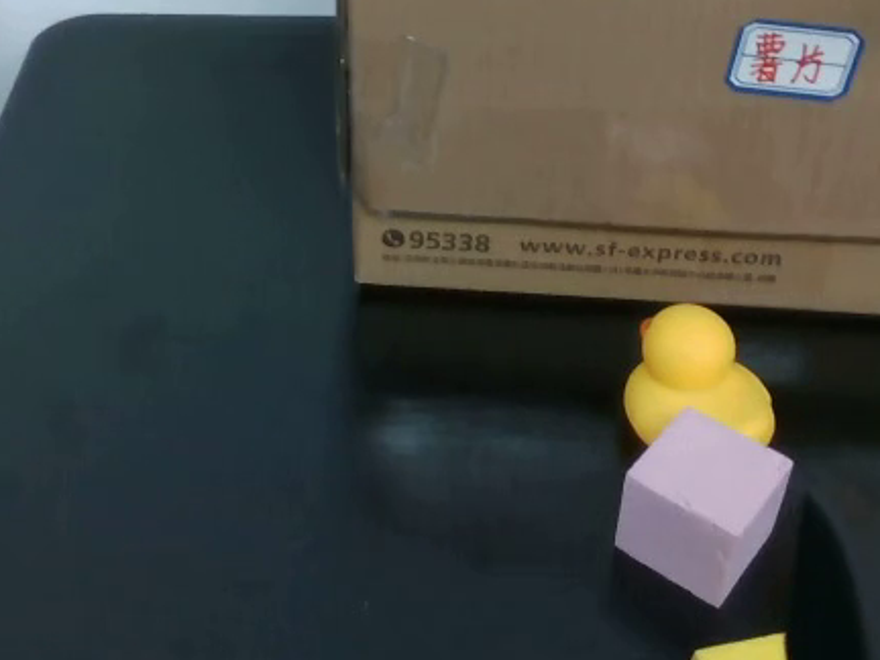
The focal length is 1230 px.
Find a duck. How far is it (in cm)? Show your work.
Position in the image: (691, 369)
Opposite edges: (632, 373), (755, 375)
Span in the image = sqrt((755 - 632)^2 + (375 - 373)^2) = 123 px
Physical span ≈ 4.1 cm
Distance from the camera = focal length * physical span / span in the image = 1230 * 4.1 / 123 = 41.0 cm
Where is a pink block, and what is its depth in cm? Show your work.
Position in the image: (705, 487)
Opposite edges: (658, 570), (740, 434)
Span in the image = sqrt((740 - 658)^2 + (570 - 434)^2) = 159 px
Physical span ≈ 4.9 cm
Distance from the camera = focal length * physical span / span in the image = 1230 * 4.9 / 159 = 37.9 cm
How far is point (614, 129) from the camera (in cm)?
42.1
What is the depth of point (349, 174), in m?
0.450
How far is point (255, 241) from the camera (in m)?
0.511
